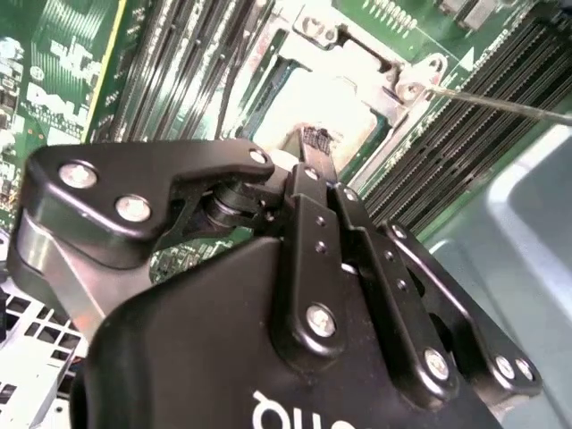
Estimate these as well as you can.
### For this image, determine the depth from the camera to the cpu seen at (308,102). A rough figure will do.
144 millimetres.

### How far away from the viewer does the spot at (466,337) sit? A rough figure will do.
98 millimetres.

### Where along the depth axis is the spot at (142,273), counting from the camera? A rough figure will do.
75 millimetres.

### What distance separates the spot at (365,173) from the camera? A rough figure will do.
170 millimetres.

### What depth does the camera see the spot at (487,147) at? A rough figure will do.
161 millimetres.

